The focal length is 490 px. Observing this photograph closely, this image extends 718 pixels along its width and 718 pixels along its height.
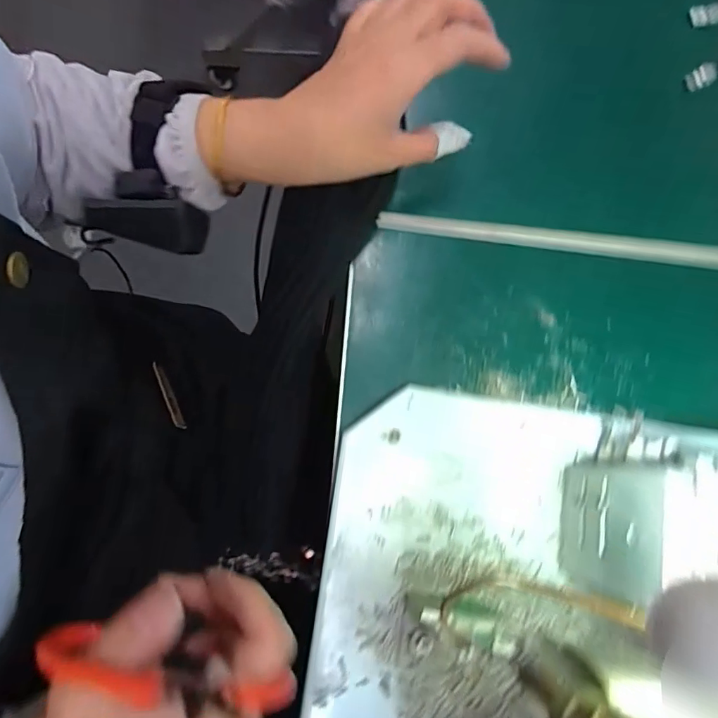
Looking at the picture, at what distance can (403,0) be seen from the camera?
0.274 meters

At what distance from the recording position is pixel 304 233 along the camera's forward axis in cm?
36.2

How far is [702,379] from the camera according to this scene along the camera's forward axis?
32.9 centimetres

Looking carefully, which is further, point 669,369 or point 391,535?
point 669,369

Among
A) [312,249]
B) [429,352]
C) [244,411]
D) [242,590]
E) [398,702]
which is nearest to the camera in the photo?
[242,590]

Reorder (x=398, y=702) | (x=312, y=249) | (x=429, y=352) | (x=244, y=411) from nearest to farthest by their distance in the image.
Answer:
(x=398, y=702), (x=429, y=352), (x=312, y=249), (x=244, y=411)

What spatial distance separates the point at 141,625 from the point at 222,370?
29.1 cm

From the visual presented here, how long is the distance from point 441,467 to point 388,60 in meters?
0.226

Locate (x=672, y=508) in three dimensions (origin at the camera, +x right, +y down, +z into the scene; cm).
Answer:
(13.4, 6.4, 21.3)

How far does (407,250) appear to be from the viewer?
0.327 metres

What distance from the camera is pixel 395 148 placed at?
282 mm

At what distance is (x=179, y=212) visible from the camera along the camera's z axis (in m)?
0.283

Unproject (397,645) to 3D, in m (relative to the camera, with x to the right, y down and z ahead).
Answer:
(0.021, 0.156, 0.262)

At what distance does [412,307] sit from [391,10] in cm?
16.7

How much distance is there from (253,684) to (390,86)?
28.4 centimetres

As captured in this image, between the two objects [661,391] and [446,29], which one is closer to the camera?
[446,29]

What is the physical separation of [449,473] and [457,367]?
0.069m

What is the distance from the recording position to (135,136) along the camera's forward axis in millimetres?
279

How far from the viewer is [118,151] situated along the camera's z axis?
0.283 m

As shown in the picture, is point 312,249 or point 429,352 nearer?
point 429,352

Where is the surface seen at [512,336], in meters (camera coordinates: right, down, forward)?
(0.100, -0.015, 0.323)

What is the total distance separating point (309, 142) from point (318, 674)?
0.952ft

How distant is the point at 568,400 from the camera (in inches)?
12.47
